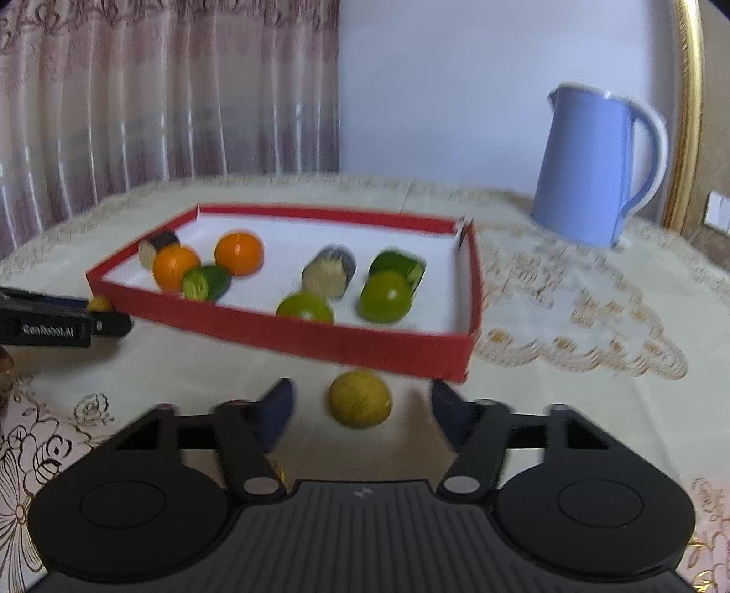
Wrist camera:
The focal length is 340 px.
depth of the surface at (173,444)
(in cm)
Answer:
Close to 6.6 cm.
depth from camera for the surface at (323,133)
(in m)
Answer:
1.277 m or so.
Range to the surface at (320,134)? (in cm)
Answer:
Looks like 127.7 cm.
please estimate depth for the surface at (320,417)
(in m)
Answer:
It's about 0.166 m away.
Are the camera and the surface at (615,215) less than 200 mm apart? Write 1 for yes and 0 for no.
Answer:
0
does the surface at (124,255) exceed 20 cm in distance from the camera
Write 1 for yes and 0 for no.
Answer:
1
